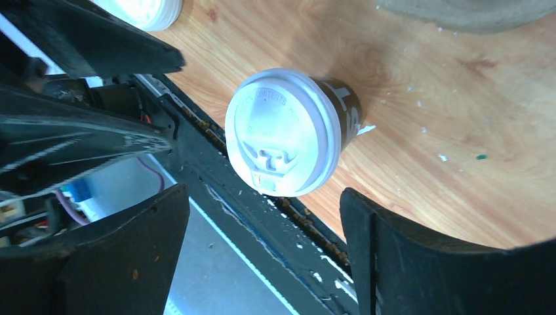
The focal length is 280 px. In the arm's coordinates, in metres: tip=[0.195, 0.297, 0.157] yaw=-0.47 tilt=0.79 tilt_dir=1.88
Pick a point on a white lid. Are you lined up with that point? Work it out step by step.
White lid: pixel (282, 121)
Spot straight below the gripper: (301, 167)
Offset right in the image ≈ -0.015 m
Offset up in the image ≈ 0.027 m
Image right, in the arm's axes = (cos(yaw), sin(yaw)) = (cos(-0.47), sin(-0.47)) = (0.892, -0.453)
Image up, in the arm's axes = (-sin(yaw), cos(yaw)) = (0.453, 0.892)
Move = offset right * image right + offset up * image up = -0.015 * (0.892, -0.453) + 0.027 * (0.453, 0.892) = (-0.001, 0.031) m
New position = tip + move = (0.195, 0.297) + (-0.001, 0.031) = (0.194, 0.328) m
Length of the move = sqrt((-0.001)^2 + 0.031^2) = 0.031 m
Lined up (within 0.02 m)? 0.031 >= 0.02, so no
